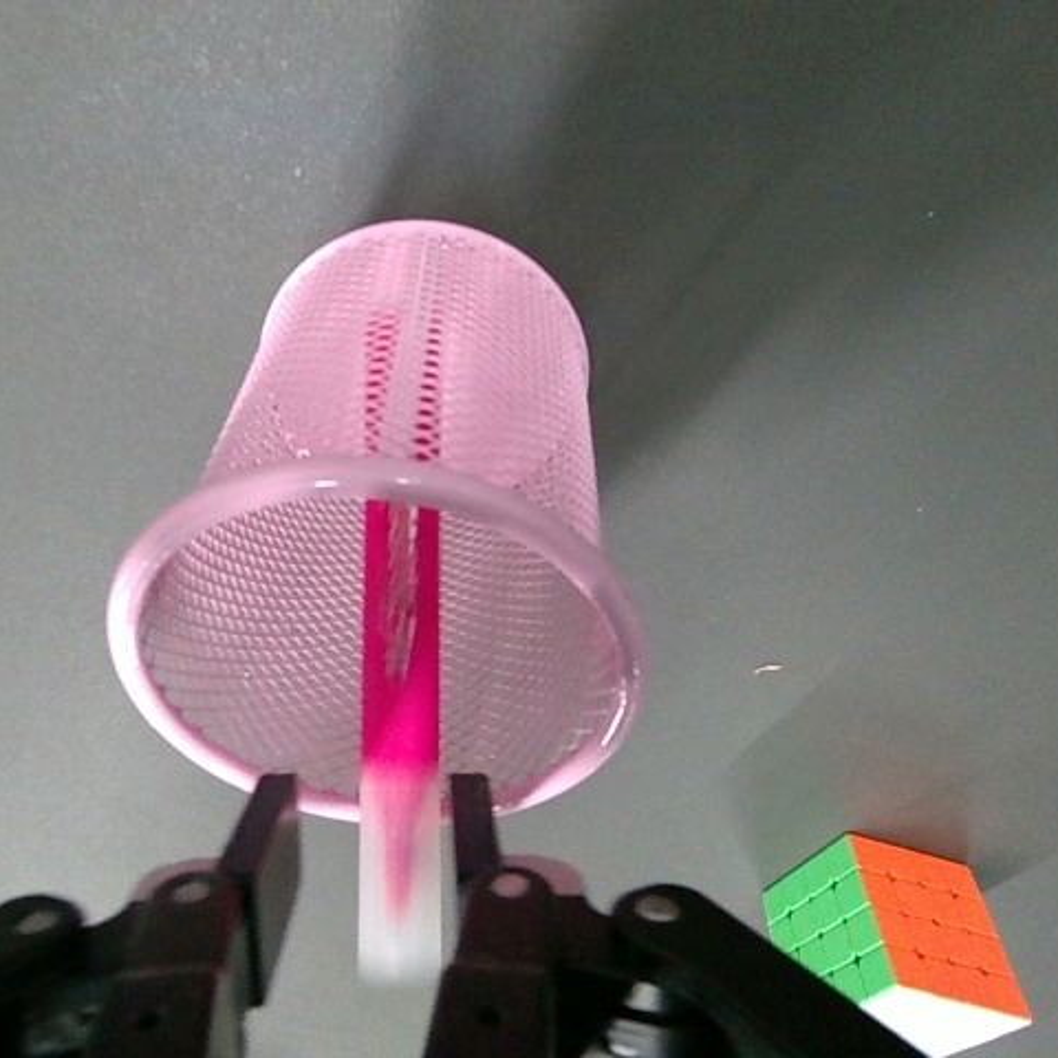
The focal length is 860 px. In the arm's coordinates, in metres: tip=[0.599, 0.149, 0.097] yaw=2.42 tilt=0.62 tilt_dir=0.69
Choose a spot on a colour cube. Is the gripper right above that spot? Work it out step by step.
Colour cube: at (898, 937)
Where the gripper would land: (374, 861)
Gap right in the picture: about 0.174 m
Gap up in the picture: about -0.163 m
Picture right, in the arm's axes = (cos(yaw), sin(yaw)) = (cos(2.42), sin(2.42)) = (-0.751, 0.661)
Picture up, in the arm's axes = (-sin(yaw), cos(yaw)) = (-0.661, -0.751)
Move = gap right * picture right + gap up * picture up = 0.174 * (-0.751, 0.661) + (-0.163) * (-0.661, -0.751) = (-0.023, 0.237) m
Goal = tip + move = (0.599, 0.149) + (-0.023, 0.237) = (0.576, 0.386) m
Length of the move = sqrt((-0.023)^2 + 0.237^2) = 0.238 m
Lined up (within 0.02 m)? 0.238 >= 0.02, so no
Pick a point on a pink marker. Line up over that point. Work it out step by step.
Pink marker: at (395, 662)
Where the gripper would land: (374, 861)
Gap right in the picture: about 0.004 m
Gap up in the picture: about 0.042 m
Picture right, in the arm's axes = (cos(yaw), sin(yaw)) = (cos(2.42), sin(2.42)) = (-0.751, 0.661)
Picture up, in the arm's axes = (-sin(yaw), cos(yaw)) = (-0.661, -0.751)
Move = gap right * picture right + gap up * picture up = 0.004 * (-0.751, 0.661) + 0.042 * (-0.661, -0.751) = (-0.031, -0.029) m
Goal = tip + move = (0.599, 0.149) + (-0.031, -0.029) = (0.568, 0.120) m
Length of the move = sqrt((-0.031)^2 + (-0.029)^2) = 0.042 m
Lined up before moving (within 0.02 m)? 0.042 >= 0.02, so no
